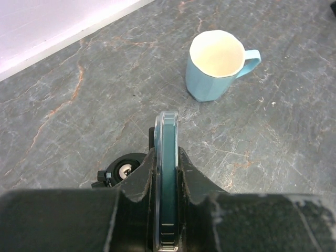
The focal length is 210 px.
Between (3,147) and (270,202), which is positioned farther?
(3,147)

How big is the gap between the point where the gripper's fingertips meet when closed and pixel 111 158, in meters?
0.232

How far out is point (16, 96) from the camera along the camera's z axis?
38.3 centimetres

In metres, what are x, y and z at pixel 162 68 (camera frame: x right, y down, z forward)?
(-0.019, -0.117, 0.415)

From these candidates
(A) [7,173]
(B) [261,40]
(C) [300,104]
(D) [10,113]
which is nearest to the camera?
(A) [7,173]

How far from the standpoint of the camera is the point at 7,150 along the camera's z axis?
1.152 ft

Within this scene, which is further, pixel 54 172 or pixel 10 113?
pixel 10 113

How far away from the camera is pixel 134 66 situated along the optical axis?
41.4 centimetres

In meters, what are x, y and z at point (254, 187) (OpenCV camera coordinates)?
(0.142, 0.104, 0.349)

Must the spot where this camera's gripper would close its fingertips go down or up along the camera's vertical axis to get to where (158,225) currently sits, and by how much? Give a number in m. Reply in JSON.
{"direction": "down", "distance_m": 0.030}

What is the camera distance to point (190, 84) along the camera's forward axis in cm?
34.7

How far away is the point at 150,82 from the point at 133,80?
0.035 metres

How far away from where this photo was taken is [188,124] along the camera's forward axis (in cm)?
38.0

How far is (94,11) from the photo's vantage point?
0.438 m

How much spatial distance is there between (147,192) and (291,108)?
410mm

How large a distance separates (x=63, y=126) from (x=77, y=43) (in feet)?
0.603

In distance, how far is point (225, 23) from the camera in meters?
0.460

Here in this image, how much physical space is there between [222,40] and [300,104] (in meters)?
0.219

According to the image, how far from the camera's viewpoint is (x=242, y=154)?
36.7 cm

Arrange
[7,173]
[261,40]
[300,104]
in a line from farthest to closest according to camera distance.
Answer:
[261,40]
[300,104]
[7,173]

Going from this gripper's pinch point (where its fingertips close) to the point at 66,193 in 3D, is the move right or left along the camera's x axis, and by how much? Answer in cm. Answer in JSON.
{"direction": "left", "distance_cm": 1.6}

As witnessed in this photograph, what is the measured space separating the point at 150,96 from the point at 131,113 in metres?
0.049

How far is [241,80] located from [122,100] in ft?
0.783

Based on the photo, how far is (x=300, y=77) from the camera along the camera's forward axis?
423 mm

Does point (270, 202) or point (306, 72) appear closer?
point (270, 202)

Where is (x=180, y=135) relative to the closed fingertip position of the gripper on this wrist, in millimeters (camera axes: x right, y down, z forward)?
(19, -3, 224)

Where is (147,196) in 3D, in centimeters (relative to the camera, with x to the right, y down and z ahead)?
(-0.8, 2.3, 6.9)
